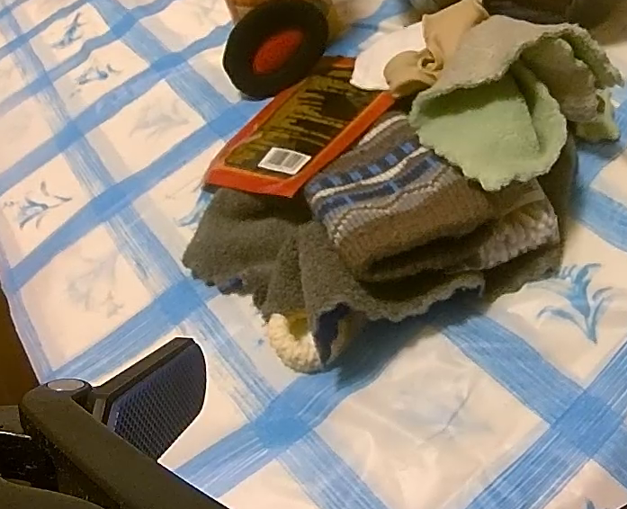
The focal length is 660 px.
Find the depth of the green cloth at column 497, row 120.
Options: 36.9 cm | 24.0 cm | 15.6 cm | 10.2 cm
36.9 cm
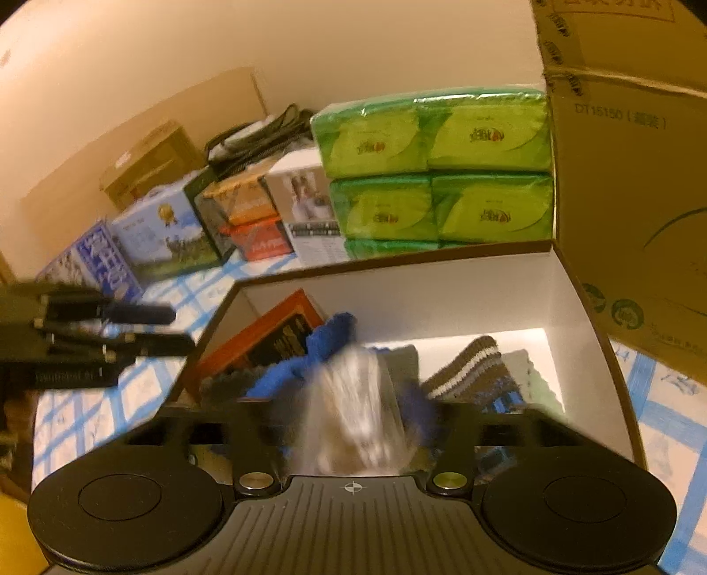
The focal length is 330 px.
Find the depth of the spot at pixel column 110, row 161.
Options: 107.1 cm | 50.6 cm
107.1 cm
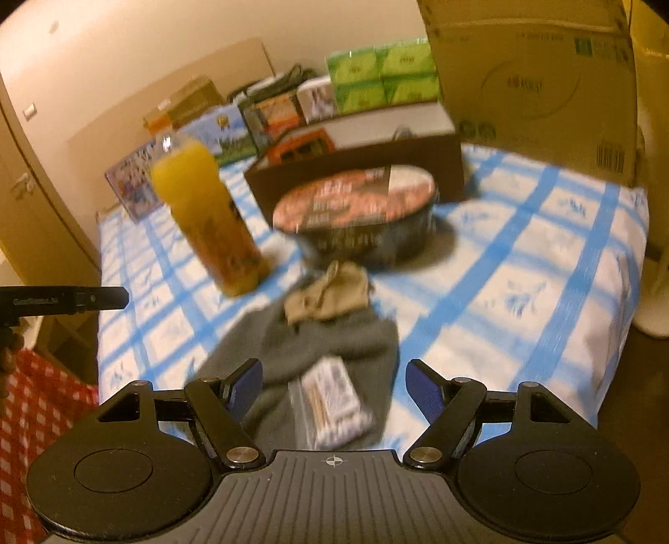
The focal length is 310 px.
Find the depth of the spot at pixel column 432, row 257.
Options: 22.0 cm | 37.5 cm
37.5 cm
